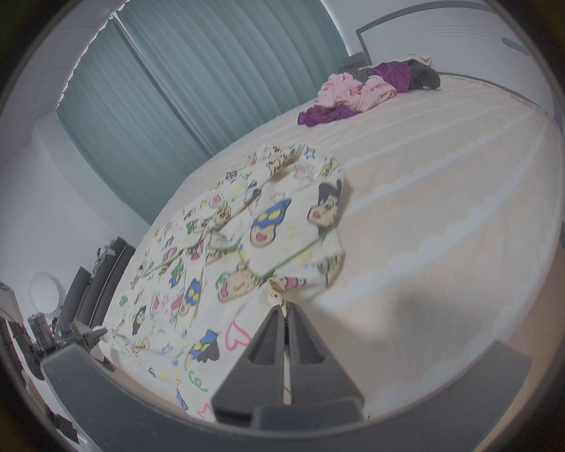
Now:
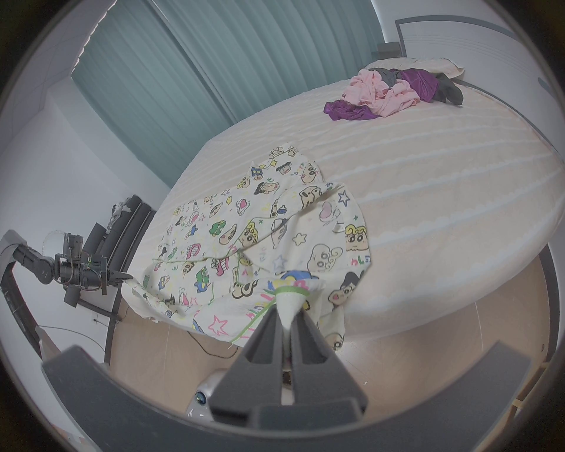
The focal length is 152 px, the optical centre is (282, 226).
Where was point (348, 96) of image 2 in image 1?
[321, 101]
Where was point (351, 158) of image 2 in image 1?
[338, 154]
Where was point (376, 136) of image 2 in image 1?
[362, 128]
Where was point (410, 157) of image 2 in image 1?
[411, 138]
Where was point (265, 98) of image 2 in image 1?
[241, 128]
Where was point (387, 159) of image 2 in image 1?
[384, 144]
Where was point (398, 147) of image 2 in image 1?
[392, 132]
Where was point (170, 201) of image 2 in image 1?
[145, 240]
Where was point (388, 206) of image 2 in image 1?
[413, 197]
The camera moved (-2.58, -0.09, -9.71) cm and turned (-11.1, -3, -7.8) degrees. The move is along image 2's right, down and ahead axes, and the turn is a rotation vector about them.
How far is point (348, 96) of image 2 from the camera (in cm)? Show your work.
In image 1: (321, 101)
Lens distortion: too large to triangulate
Estimated depth ~ 41.0 cm
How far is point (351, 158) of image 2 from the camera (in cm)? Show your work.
In image 1: (338, 154)
Lens distortion: too large to triangulate
Estimated depth ~ 29.6 cm
